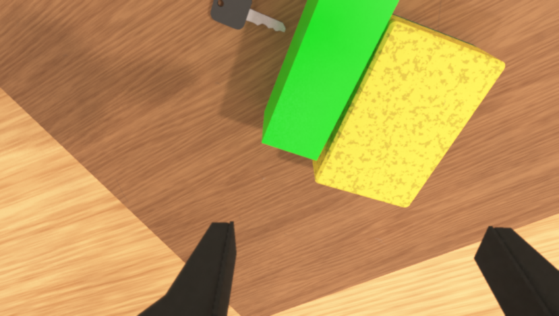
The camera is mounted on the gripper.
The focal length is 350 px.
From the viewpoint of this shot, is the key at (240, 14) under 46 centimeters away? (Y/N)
Y

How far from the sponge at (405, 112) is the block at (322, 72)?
5.9 centimeters

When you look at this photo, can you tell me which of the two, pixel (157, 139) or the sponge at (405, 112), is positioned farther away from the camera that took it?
pixel (157, 139)

